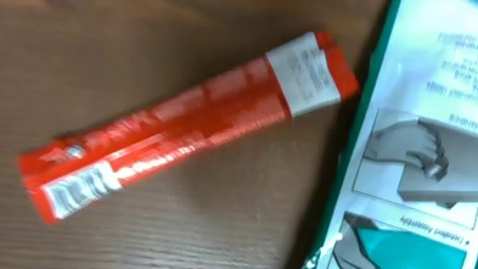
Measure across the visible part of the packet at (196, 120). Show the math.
True size ≈ 15.7 cm
Edge pixels: (29, 192), (344, 58)
Size in the image = √((344 − 29)² + (192 − 58)²) = 342 px
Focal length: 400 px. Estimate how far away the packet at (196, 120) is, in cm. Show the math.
Distance from the camera = focal length × true size ÷ size in the image = 400 × 15.7 ÷ 342 = 18.4 cm
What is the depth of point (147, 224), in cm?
18.9
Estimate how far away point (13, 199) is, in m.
0.183
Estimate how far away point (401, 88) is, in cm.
17.1
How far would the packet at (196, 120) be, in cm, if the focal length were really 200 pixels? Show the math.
Distance from the camera = focal length × true size ÷ size in the image = 200 × 15.7 ÷ 342 = 9.2 cm
